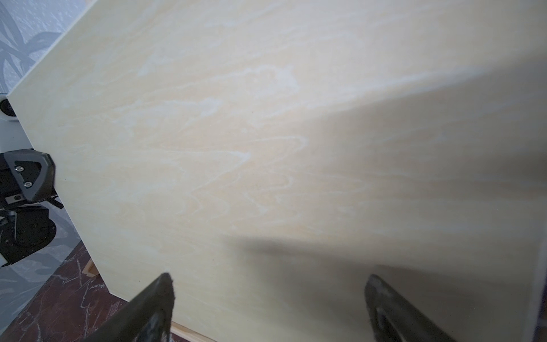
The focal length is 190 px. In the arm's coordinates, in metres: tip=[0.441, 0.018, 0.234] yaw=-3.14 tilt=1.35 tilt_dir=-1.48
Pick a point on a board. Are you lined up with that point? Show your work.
Board: at (283, 148)
Going straight down, the gripper lands at: (306, 324)
Error right in the picture ≈ 0.023 m (measured parallel to the ground, though from here the point appears left of the landing spot)
Error up in the picture ≈ 0.046 m
Picture right, in the arm's axes = (cos(yaw), sin(yaw)) = (cos(-3.14), sin(-3.14)) = (-1.000, -0.002)
Picture up, in the arm's axes = (-sin(yaw), cos(yaw)) = (0.002, -1.000)
Move = error right · picture right + error up · picture up = 0.023 · (-1.000, -0.002) + 0.046 · (0.002, -1.000) = (-0.023, -0.046) m
Goal = tip + move = (0.441, 0.018) + (-0.023, -0.046) = (0.418, -0.028) m
Length of the move = √((-0.023)² + (-0.046)²) = 0.051 m
Lined up (within 0.02 m)? 0.051 ≥ 0.02, so no
